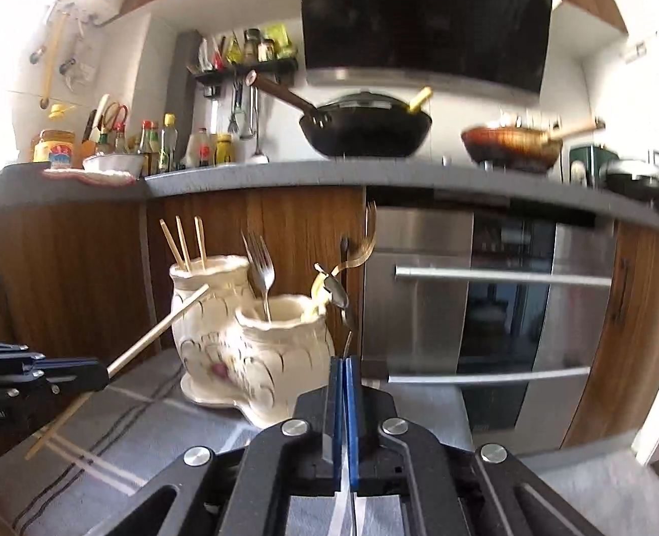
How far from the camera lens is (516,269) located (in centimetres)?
52.7

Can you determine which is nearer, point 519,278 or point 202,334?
point 202,334

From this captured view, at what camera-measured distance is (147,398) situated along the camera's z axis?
0.300 meters

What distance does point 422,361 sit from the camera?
1.909ft

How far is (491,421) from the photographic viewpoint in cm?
58.9

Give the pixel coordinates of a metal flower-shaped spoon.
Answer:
[337,294]

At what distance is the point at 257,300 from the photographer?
0.296m

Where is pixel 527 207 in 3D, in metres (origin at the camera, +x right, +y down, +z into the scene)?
(0.408, -0.134, 0.546)

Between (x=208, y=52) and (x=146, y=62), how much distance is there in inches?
9.50

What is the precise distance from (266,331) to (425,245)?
1.283 feet

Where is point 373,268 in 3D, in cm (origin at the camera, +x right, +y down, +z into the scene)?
(7.9, 0.0, 56.0)

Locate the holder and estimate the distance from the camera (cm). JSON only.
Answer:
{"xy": [254, 349], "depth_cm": 23.6}

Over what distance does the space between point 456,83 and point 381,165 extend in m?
0.753

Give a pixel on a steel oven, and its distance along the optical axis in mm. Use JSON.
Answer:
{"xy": [496, 304], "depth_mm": 544}

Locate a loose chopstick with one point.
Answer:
(64, 417)

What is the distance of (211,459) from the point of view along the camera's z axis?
0.204 feet

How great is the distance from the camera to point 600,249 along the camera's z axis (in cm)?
49.0

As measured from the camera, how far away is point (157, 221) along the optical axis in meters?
0.593

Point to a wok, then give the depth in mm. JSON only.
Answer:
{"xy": [365, 127], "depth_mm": 672}

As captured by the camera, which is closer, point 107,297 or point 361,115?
point 107,297

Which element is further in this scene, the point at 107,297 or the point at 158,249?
the point at 158,249

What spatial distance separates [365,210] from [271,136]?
28.55 inches
